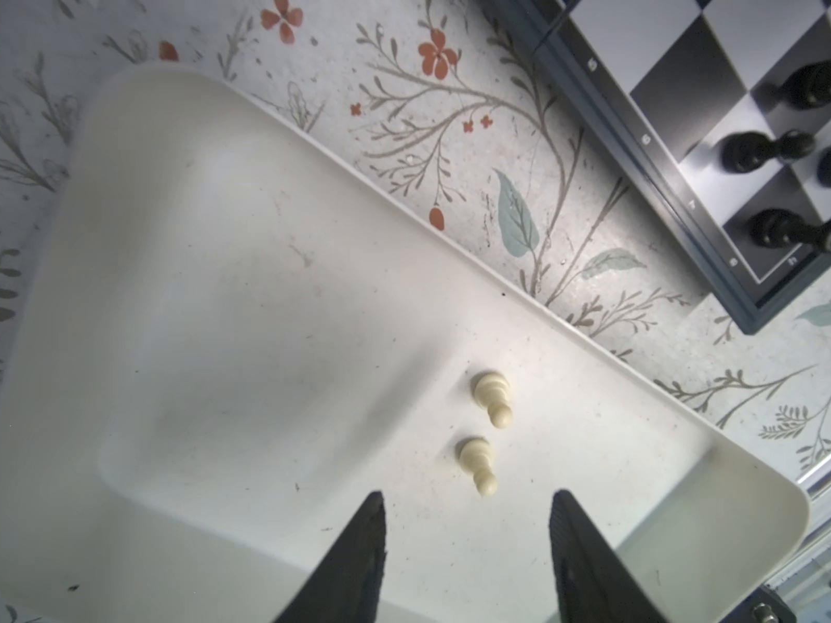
Operator: A tight bounding box around the cream-white pawn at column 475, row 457 must grow to also include the black chessman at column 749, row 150. Which side edge has to be pushed outward, the right or left one?
Robot: right
Operator: If you cut the picture in two and binned the half without the part of the board at column 669, row 74, which half, right or left, did you bin?
Robot: left
Operator: If the cream-white pawn and the black chessman were accidentally swapped, on which side of the black chessman would the cream-white pawn then be, left or right?
Robot: right
Operator: To shove the white tray at column 260, row 332 toward the middle of the image, which side of it do you press on, right or left?
Robot: left
